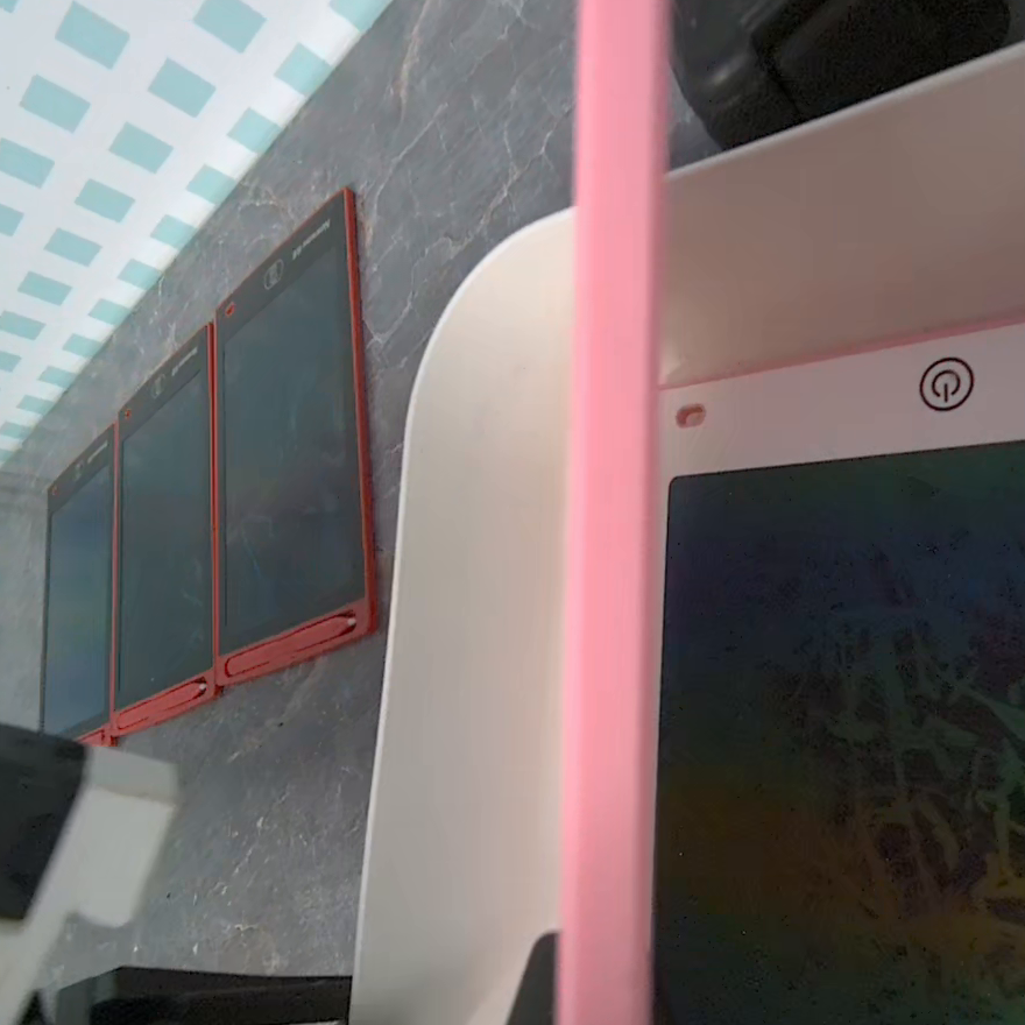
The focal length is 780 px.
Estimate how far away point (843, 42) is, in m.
0.190
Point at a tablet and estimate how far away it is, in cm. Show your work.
Location: (291, 339)
Edges: (295, 232), (296, 662)
Apparent size = √((296 - 295)² + (662 - 232)²) = 430 px
True size ≈ 22.4 cm
Distance = focal length · true size / apparent size = 780 · 22.4 / 430 = 40.6 cm
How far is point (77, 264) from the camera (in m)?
0.606
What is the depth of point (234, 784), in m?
0.417
